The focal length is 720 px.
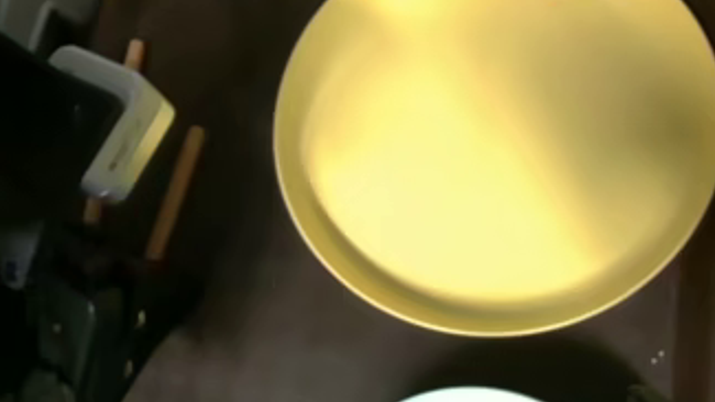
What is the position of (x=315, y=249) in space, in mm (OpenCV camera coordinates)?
(-18, 20, 303)

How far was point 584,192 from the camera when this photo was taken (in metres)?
0.299

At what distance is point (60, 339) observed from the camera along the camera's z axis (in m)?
0.223

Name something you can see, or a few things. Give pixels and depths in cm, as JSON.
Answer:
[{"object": "plate", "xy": [498, 126], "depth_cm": 31.5}]

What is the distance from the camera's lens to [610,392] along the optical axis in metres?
0.280

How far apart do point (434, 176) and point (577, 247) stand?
67mm

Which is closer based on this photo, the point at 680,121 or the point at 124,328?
the point at 124,328

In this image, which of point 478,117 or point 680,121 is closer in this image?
point 680,121

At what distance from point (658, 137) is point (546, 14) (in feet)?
0.246

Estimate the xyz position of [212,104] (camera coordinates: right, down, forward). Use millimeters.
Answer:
(-72, -48, 351)

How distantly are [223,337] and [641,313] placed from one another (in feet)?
0.578

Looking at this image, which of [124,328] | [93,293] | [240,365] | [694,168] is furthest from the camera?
[240,365]

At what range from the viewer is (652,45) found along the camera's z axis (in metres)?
0.304

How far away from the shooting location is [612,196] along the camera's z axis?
0.295 metres

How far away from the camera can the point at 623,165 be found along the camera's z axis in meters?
0.298

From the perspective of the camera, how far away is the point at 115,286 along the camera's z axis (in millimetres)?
235

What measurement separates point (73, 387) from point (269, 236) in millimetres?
123

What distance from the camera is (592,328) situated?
287mm
